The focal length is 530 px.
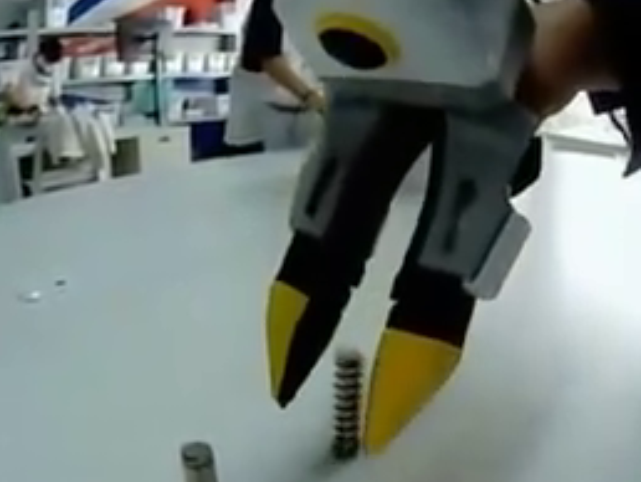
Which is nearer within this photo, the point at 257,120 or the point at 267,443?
the point at 267,443

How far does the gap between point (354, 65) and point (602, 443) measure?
0.238 metres

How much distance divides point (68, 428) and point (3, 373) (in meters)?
0.101

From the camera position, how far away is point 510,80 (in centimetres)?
16.3

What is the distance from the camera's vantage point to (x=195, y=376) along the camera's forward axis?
328 mm

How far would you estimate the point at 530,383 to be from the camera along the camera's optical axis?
0.313m

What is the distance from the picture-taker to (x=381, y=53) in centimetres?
15.6

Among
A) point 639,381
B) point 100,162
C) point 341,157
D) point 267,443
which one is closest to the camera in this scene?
point 341,157

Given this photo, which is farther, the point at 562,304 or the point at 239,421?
the point at 562,304

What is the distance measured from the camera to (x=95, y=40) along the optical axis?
3.802 metres

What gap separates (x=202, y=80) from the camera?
4.315 metres

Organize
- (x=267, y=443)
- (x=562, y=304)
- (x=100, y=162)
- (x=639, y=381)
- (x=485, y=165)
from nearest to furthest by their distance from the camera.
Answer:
1. (x=485, y=165)
2. (x=267, y=443)
3. (x=639, y=381)
4. (x=562, y=304)
5. (x=100, y=162)

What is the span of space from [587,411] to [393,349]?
188 millimetres

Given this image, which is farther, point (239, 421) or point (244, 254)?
point (244, 254)

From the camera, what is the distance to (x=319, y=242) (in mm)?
200

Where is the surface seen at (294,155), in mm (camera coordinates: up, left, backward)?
(235, 70, -1419)

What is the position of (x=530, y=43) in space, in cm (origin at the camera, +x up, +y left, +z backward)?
(7.4, -7.7, -17.4)

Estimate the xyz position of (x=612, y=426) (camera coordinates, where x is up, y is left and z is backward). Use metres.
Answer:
(-0.105, -0.175, -0.262)

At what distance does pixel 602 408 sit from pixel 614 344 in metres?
0.104

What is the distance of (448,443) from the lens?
0.258 metres

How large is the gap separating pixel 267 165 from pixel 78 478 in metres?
1.103

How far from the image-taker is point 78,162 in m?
2.366

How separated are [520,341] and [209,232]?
0.446 m
